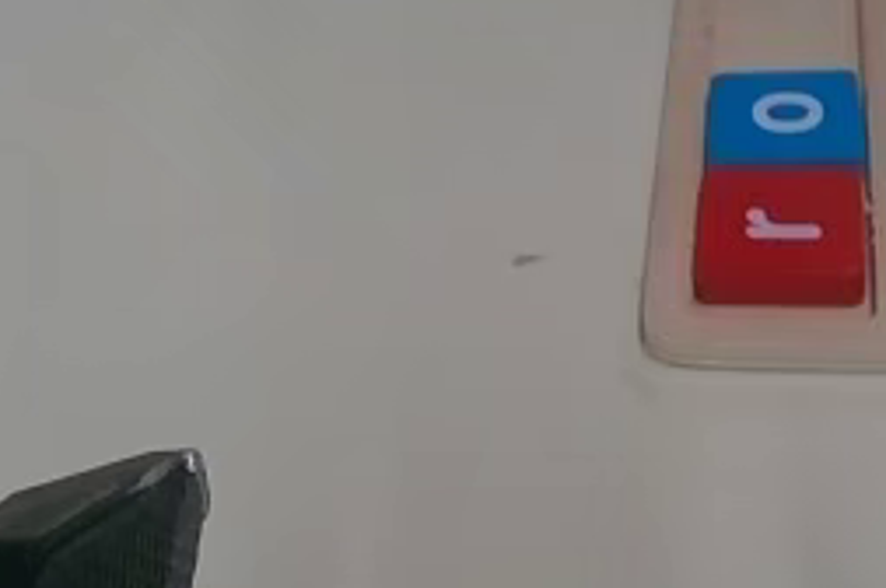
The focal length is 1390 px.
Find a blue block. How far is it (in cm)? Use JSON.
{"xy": [779, 117], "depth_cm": 26.2}
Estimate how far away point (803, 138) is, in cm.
25.6
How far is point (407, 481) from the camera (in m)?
0.219
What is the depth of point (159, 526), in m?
0.095
